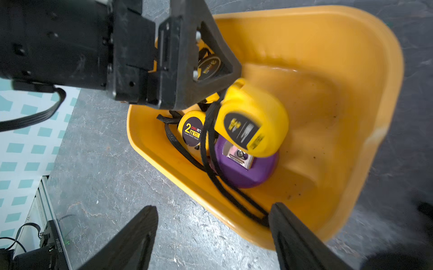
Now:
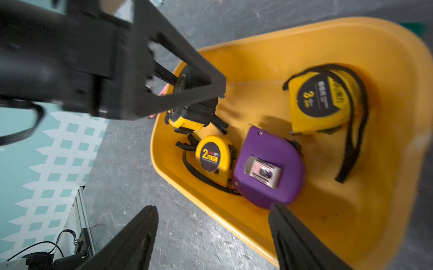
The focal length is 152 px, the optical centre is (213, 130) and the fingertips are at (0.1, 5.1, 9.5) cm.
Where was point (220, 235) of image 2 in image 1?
[197, 219]
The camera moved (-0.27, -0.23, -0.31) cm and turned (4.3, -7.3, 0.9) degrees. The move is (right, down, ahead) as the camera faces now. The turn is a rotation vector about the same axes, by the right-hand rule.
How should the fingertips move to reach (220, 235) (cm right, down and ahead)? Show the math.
Match in image 1: (197, 219)
Lens distortion: small
With the camera's turn undone = (197, 219) rotated by (-4.3, 7.3, -0.9) degrees = (218, 235)
Parallax in x = 218 - 220 = -2 px, too small to triangulate
Depth by eye ≈ 19.4 cm
Right of the camera ≈ 0.9 cm
Down from the camera ≈ 12.6 cm
Offset = (right, down, depth) - fingertips = (0.9, 12.6, 19.4) - (0.1, 5.1, 9.5) = (0.8, 7.5, 9.9) cm
If I closed now, would that point be between the fingertips? no
